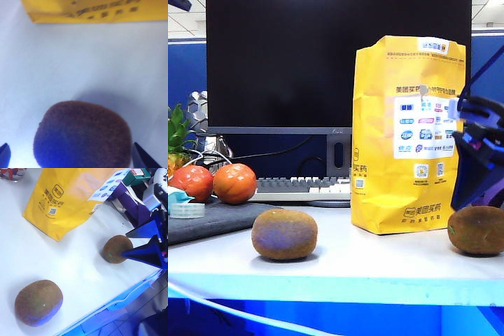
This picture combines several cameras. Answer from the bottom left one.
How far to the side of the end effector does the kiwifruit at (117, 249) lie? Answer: To line the gripper up with the kiwifruit at (117, 249), it needs to move 8.7 cm right.
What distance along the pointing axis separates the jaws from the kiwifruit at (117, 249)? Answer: Depth-wise, along the approach, the kiwifruit at (117, 249) lies in front of the fingers by 30.9 cm.
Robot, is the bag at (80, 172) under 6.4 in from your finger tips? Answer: no
